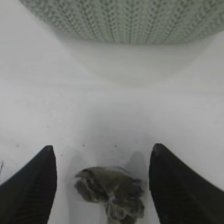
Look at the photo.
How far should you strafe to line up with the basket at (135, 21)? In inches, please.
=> 0.6 in right
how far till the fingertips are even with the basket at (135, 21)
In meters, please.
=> 0.013 m
